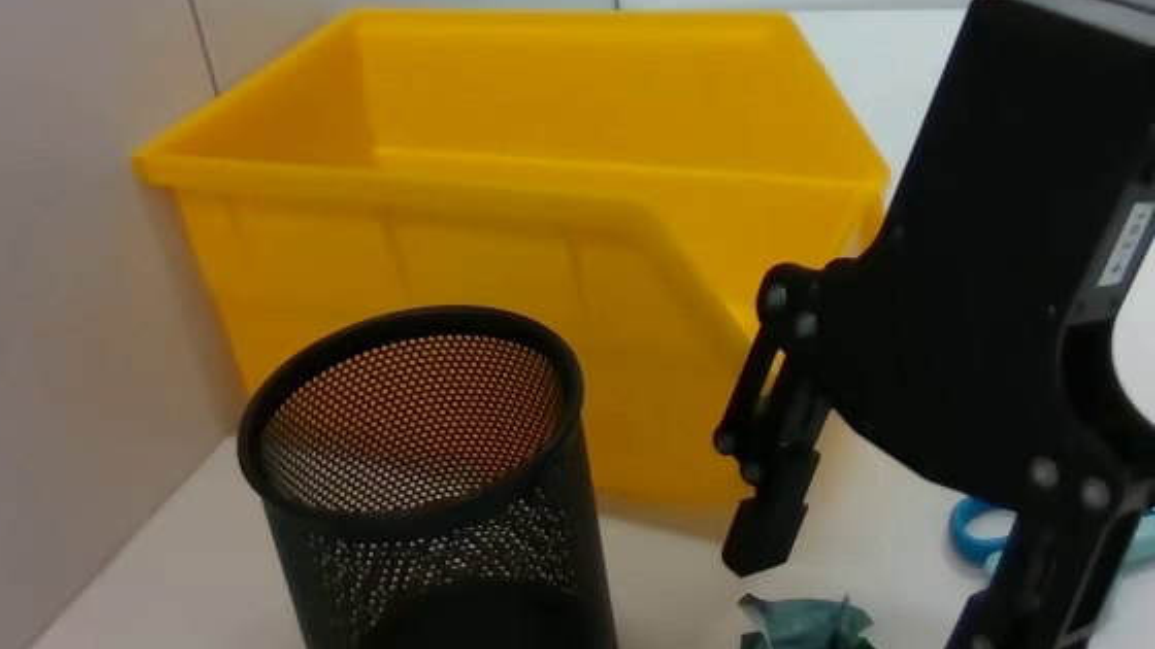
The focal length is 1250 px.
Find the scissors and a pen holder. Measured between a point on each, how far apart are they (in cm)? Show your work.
Scissors: pixel (978, 551), depth ≈ 35.7 cm
Pen holder: pixel (415, 450), depth ≈ 34.1 cm
Gap in the image plane ≈ 16.1 cm
Depth gap = 35.7 − 34.1 = 1.6 cm
Straight-line distance = √(gap in the image plane² + depth gap²) = √(16.1² + 1.6²) = 16.2 cm
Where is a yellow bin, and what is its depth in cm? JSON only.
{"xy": [364, 180], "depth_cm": 37.5}
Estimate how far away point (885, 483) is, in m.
0.396
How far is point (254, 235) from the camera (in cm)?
41.1
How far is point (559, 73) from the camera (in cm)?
47.6
